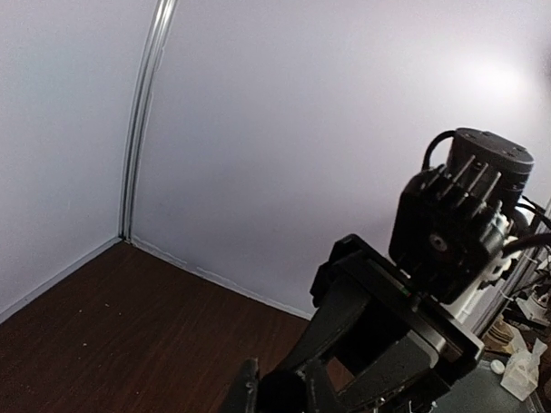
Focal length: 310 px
the point at [483, 228] depth (from camera) (cm): 7.1
3D dist the point at [352, 311] to the point at [44, 119] (cm): 58.2
range to the point at [136, 252] (cm): 72.8
measured depth of the point at [521, 307] (cm): 97.9
the point at [165, 280] distance to camera (cm): 67.2
camera range to the point at [44, 119] (cm): 43.1
